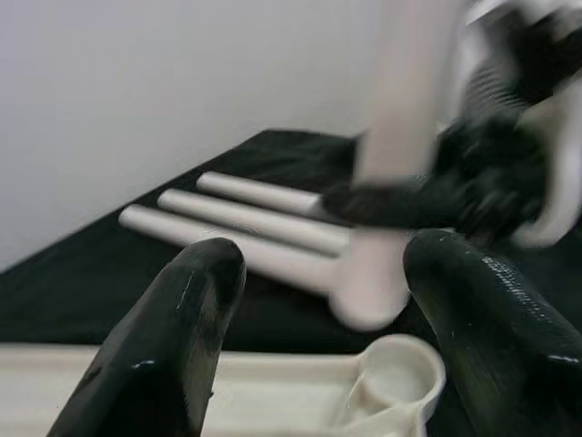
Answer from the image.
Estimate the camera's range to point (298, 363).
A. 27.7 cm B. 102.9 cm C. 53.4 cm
A
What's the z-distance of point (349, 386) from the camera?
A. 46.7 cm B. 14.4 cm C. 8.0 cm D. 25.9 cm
D
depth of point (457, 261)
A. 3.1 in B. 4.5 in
A
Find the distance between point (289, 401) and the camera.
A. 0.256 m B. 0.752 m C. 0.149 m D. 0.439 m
A
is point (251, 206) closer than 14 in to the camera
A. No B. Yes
A
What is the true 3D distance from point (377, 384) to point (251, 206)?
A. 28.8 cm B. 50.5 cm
A
